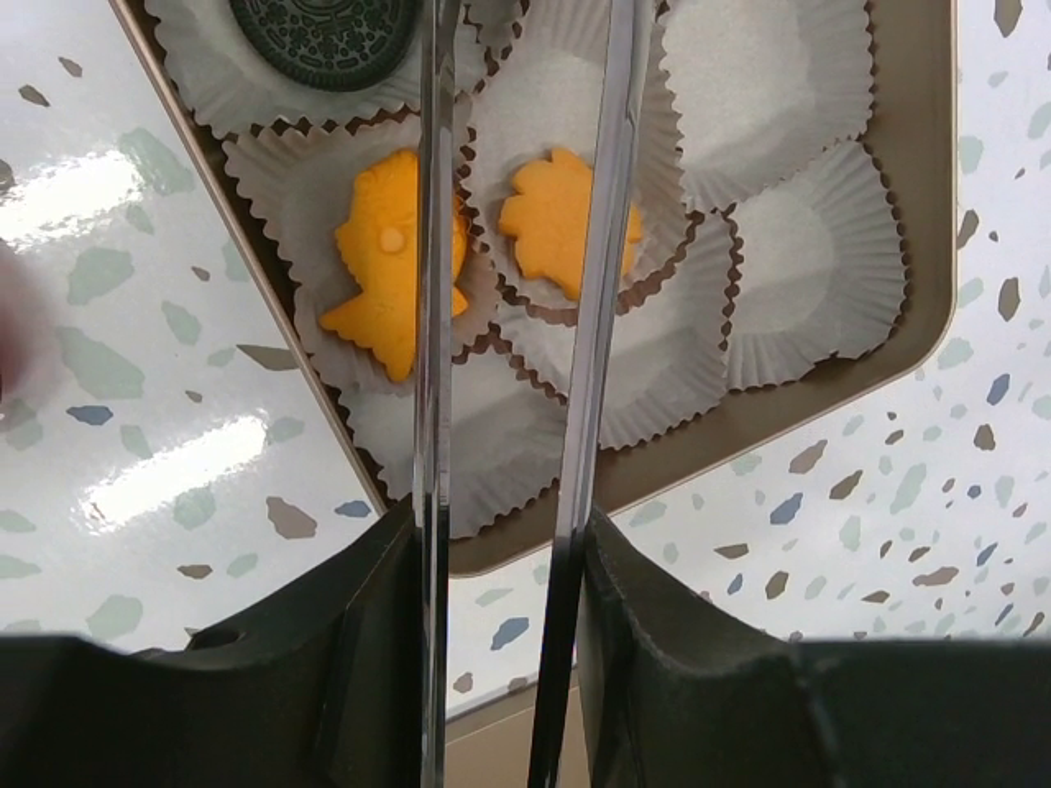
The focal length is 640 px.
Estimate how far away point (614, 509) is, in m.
0.218
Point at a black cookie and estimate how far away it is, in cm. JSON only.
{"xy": [330, 45], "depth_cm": 16.2}
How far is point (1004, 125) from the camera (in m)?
0.249
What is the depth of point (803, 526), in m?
0.297
